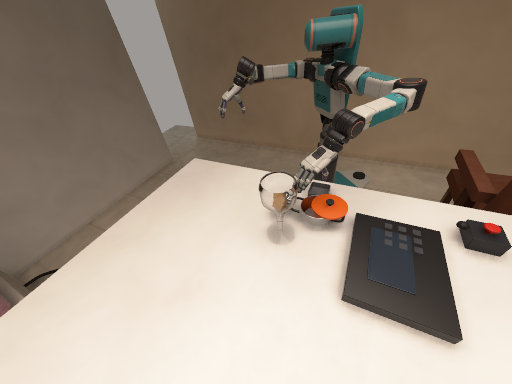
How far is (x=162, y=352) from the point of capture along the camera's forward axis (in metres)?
0.51

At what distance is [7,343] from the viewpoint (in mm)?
561

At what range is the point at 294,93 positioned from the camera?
2.22 m

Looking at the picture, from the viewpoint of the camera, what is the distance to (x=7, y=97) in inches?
55.25

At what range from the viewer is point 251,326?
529mm

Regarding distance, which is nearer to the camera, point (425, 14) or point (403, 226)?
point (403, 226)

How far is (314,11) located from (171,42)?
169.4 cm

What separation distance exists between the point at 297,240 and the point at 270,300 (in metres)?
0.22

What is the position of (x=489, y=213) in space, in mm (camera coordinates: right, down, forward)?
(806, 74, 710)

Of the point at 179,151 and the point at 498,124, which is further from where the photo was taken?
the point at 179,151

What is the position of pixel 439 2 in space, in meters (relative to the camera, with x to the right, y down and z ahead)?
(1.271, -1.312, 1.425)

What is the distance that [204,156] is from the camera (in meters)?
2.79

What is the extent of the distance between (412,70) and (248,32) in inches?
60.07

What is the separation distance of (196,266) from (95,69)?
213.0 cm

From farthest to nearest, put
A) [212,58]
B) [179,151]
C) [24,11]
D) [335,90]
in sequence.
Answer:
[179,151] > [212,58] > [24,11] > [335,90]

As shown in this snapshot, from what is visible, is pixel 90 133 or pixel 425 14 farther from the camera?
pixel 90 133

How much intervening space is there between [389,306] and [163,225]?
788 millimetres

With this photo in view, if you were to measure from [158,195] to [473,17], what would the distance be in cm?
233.1

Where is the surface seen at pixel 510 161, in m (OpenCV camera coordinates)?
(2.219, -0.266, 1.795)

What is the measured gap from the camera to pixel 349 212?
0.78 metres

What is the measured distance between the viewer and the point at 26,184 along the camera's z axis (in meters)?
1.57

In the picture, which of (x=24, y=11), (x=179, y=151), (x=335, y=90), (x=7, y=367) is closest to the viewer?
(x=7, y=367)

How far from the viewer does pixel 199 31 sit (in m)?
2.24
